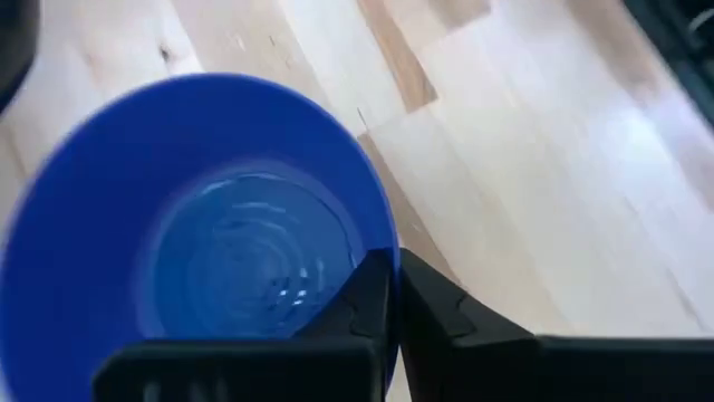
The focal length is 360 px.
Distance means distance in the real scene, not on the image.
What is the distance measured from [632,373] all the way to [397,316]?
0.058 metres

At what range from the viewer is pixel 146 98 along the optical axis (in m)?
0.113

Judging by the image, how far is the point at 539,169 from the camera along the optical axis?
0.509 ft

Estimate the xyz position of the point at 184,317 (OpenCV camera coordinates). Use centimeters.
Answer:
(-6.6, 4.3, 13.5)

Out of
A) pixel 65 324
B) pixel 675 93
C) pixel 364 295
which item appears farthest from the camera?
pixel 675 93

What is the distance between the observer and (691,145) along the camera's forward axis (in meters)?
0.156

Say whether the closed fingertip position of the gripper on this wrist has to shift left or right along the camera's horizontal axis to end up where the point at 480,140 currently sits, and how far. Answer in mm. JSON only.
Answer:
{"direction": "right", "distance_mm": 43}

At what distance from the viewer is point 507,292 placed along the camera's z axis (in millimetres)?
146

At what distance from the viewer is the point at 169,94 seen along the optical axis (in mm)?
113

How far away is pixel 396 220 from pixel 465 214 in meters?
0.029

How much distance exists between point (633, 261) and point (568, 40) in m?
0.103

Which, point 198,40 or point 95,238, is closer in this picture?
point 95,238

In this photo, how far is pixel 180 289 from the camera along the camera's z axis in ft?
0.447

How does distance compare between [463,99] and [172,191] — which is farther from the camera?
[463,99]

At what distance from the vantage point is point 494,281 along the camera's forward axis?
0.481 ft

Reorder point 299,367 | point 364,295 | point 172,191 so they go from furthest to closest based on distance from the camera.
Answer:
point 172,191
point 364,295
point 299,367

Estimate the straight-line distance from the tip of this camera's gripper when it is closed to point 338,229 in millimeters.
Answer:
34

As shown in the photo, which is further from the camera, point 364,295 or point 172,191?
point 172,191

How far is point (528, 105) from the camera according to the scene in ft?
0.527

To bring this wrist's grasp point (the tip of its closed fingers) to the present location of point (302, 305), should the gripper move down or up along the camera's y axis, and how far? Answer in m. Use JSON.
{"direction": "down", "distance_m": 0.019}

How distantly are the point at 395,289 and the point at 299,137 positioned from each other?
6.2 centimetres

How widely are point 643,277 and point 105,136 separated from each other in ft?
0.677

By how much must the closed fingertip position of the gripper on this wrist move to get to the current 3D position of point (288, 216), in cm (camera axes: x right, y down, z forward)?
(-3.7, -1.5, 2.9)

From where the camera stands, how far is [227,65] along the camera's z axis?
16.6 cm

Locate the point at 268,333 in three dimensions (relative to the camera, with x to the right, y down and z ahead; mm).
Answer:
(-34, 48, 134)

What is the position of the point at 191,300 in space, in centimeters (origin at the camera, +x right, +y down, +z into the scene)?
(-6.4, 3.7, 13.6)
